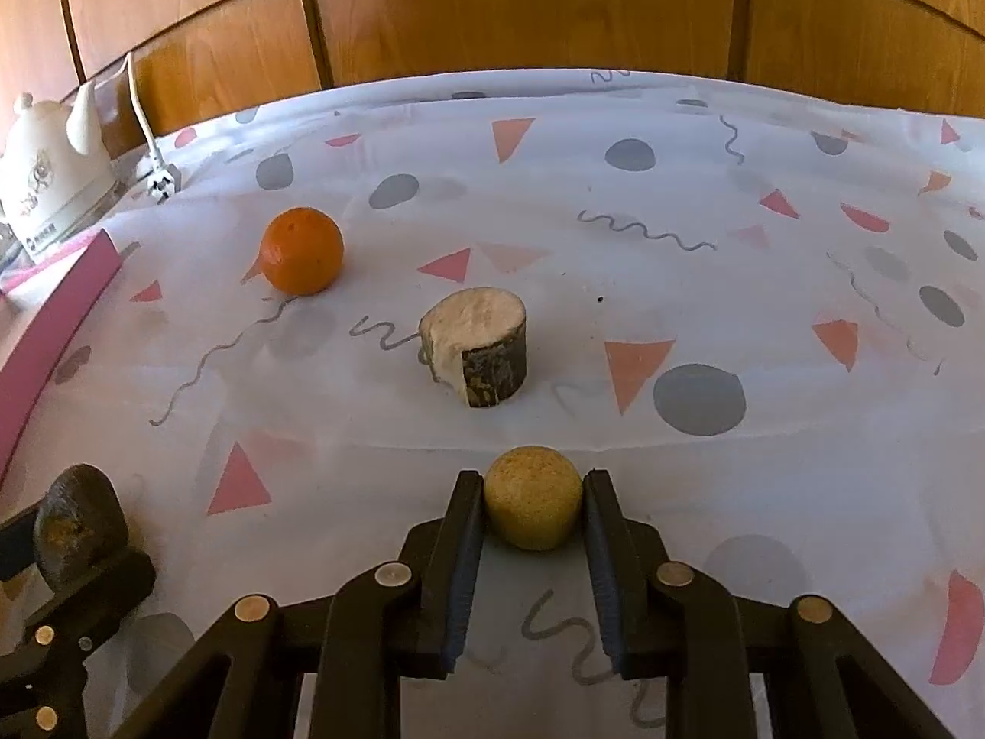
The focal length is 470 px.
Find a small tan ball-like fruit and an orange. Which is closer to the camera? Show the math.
Small tan ball-like fruit: at (532, 487), depth ≈ 10.5 cm
Orange: at (302, 241), depth ≈ 17.4 cm
Compare the depths: 10.5 < 17.4
Closer: small tan ball-like fruit
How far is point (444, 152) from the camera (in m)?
0.257
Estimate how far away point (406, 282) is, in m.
0.193
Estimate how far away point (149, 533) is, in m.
0.107
